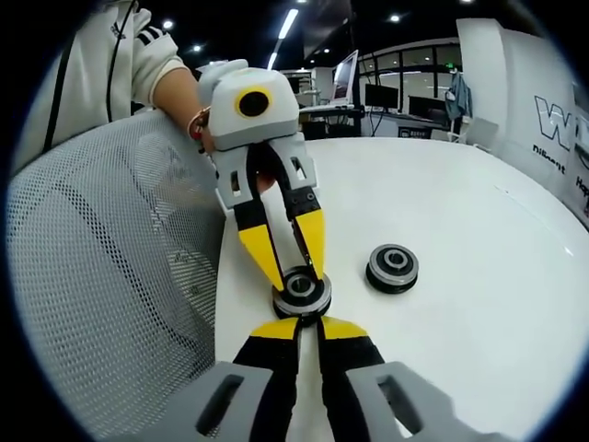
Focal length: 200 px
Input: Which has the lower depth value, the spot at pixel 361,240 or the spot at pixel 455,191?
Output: The spot at pixel 361,240.
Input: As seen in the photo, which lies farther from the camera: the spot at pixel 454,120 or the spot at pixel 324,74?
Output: The spot at pixel 324,74.
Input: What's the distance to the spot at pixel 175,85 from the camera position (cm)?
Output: ~18.8 centimeters.
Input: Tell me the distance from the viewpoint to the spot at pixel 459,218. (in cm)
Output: ~20.3 centimeters.
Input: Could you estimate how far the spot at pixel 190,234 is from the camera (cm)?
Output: ~18.3 centimeters.
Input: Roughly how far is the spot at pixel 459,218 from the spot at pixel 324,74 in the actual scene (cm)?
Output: ~509.0 centimeters.
